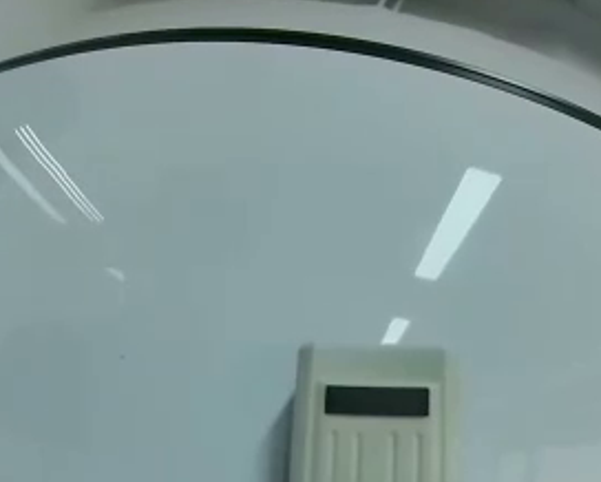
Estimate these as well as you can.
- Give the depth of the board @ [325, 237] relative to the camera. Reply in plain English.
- Looks like 6.6 inches.
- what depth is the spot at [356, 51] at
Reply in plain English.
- Its depth is about 10.3 inches.
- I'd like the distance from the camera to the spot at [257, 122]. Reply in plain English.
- That's 8.6 inches.
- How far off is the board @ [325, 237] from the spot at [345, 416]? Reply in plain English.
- About 3.7 inches, straight-line.
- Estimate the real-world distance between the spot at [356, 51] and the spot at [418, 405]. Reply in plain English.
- It's about 10.5 inches.
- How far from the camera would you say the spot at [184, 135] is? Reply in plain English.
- Looks like 8.6 inches.
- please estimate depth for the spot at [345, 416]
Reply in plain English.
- Approximately 3.8 inches.
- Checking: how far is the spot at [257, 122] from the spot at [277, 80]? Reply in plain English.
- My estimate is 1.9 inches.
